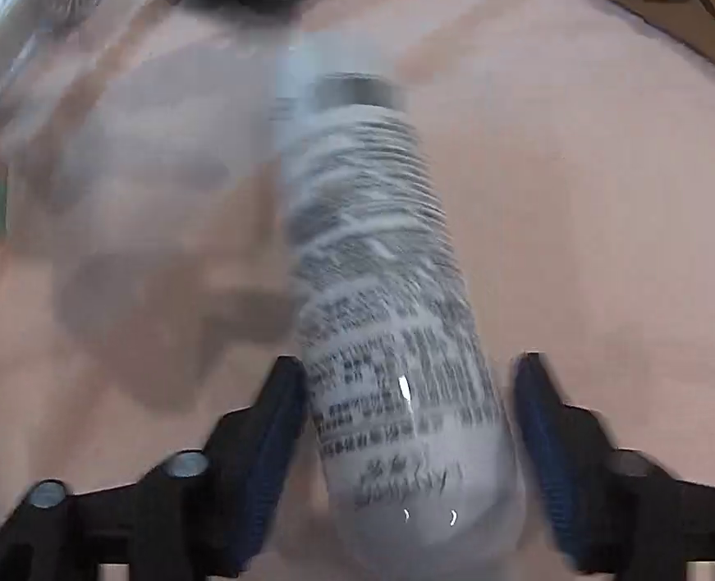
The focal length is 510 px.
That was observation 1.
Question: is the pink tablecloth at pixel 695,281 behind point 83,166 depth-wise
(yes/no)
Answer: no

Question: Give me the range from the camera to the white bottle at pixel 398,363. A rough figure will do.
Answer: 108 millimetres

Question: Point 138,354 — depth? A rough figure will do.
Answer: 174 millimetres

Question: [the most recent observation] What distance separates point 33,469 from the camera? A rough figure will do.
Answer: 160 millimetres

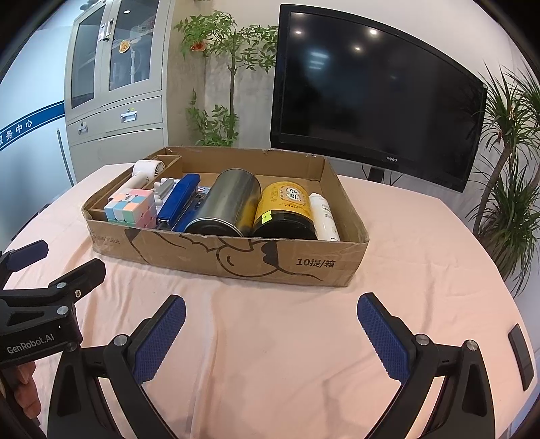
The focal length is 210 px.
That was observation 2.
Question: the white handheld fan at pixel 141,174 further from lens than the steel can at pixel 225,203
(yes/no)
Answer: yes

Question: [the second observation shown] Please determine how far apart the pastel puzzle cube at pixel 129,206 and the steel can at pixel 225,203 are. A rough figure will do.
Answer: 119 millimetres

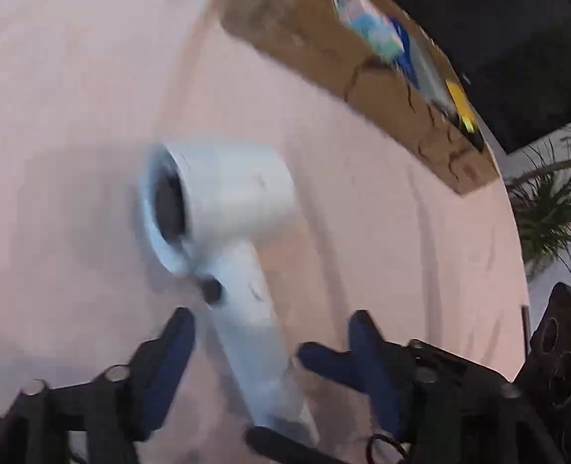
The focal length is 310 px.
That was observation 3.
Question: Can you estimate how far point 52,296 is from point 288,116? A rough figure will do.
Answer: 232 millimetres

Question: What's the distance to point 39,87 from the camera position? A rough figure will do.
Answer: 143 millimetres

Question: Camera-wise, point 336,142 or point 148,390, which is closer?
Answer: point 148,390

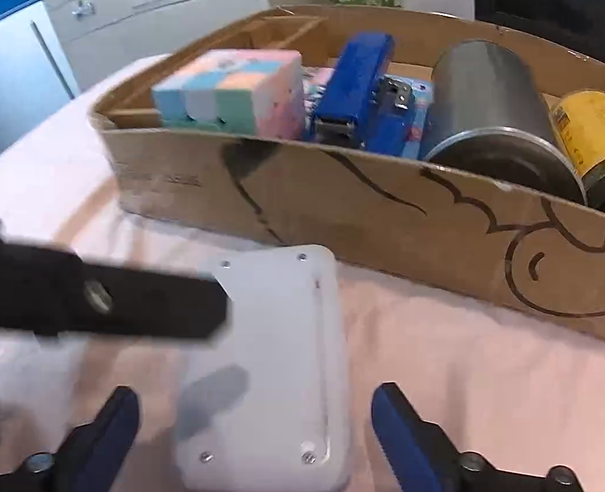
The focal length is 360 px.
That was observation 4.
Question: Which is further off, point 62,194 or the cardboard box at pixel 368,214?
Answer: point 62,194

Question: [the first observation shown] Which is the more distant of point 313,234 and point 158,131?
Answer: point 158,131

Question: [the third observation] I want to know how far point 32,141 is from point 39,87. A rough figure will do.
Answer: 48 millimetres

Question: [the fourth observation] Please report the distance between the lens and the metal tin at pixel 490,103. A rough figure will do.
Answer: 141 millimetres

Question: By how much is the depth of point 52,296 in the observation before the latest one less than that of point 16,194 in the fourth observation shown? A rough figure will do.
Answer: 219 millimetres

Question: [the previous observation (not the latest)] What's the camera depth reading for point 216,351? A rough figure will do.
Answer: 159 millimetres

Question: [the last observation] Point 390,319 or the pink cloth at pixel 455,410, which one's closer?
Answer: the pink cloth at pixel 455,410

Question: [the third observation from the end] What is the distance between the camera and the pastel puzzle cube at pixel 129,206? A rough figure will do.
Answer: 206 millimetres

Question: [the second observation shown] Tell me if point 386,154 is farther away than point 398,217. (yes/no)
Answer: yes

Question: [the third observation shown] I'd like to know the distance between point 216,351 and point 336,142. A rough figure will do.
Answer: 218 millimetres

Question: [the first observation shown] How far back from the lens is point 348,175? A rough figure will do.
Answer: 127 millimetres

